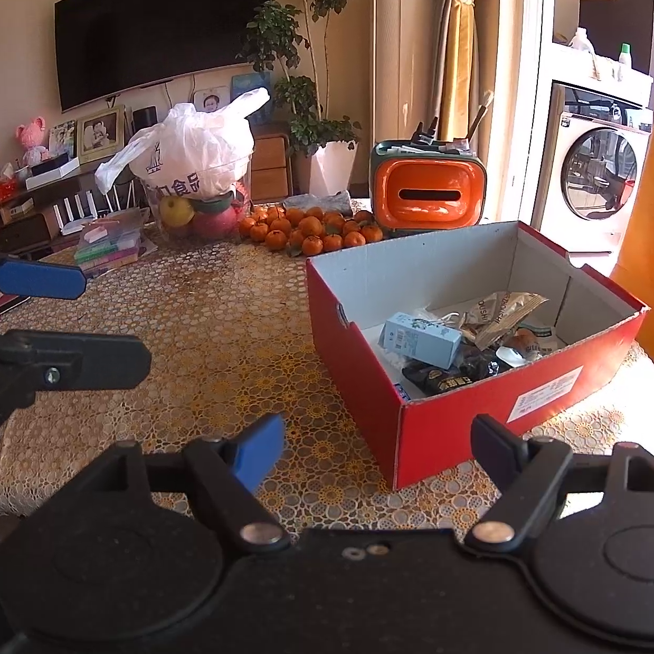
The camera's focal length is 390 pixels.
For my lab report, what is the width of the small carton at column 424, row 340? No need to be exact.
4 cm
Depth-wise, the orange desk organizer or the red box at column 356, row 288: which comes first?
The red box is closer.
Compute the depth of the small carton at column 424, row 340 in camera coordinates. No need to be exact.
Looks like 37 cm.
